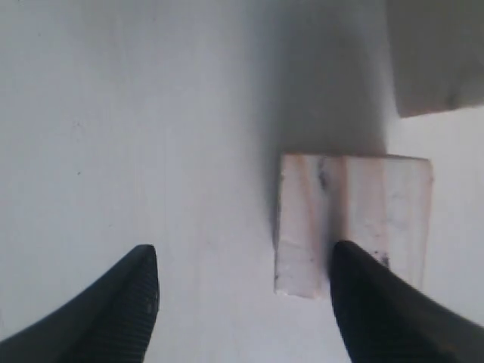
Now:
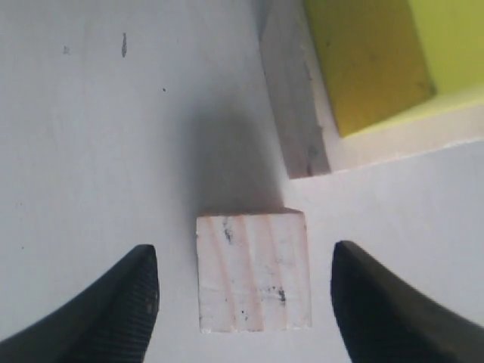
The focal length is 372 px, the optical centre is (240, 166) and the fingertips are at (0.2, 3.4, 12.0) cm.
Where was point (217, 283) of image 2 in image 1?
[302, 239]
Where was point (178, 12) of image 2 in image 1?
out of view
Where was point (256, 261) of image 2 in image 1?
[357, 218]
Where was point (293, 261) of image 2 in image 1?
[408, 222]
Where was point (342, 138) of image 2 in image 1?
out of view
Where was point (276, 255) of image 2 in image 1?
[385, 212]
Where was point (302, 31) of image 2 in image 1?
out of view
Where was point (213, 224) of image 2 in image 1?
[305, 166]
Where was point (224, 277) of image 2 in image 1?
[311, 233]
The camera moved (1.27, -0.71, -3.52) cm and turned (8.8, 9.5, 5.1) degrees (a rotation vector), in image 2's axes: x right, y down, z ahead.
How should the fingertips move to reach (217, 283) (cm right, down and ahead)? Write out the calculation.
In image 1: (302, 239)
Lens distortion: small
With the camera's turn undone = (302, 239) rotated by (-8.8, -9.5, -5.1) degrees = (250, 296)
Parallax in x = 250 - 217 = 33 px
Pixels from centre = 250 - 240 = 10 px
Depth = (focal length * move right - pixels from centre * move ahead) / parallax = (372 * 1.27 - 10 * (-3.52)) / 33 = (472.44 - (-35.2)) / 33 = 507.64 / 33 = 15.4 cm
Right of the camera = (x - centre x) * depth / focal length = (217 - 240) * 15.4 / 372 = -1.0 cm
Down from the camera = (y - centre y) * depth / focal length = (283 - 166) * 15.4 / 372 = 4.8 cm
From the fingertips = (right, down, depth) - fingertips = (-1.0, 4.8, 15.4) - (0.2, 3.4, 12.0) = (-1.2, 1.4, 3.4) cm
Between the fingers? no
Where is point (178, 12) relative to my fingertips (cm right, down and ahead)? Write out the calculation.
In image 1: out of view, so can't triangulate
Depth ~ 22.2 cm
Right of the camera = (x - centre x) * depth / focal length = (178 - 240) * 22.2 / 372 = -3.7 cm
Down from the camera = (y - centre y) * depth / focal length = (12 - 166) * 22.2 / 372 = -9.2 cm
From the fingertips = (right, down, depth) - fingertips = (-3.7, -9.2, 22.2) - (0.2, 3.4, 12.0) = (-3.9, -12.6, 10.2) cm
Between the fingers? no
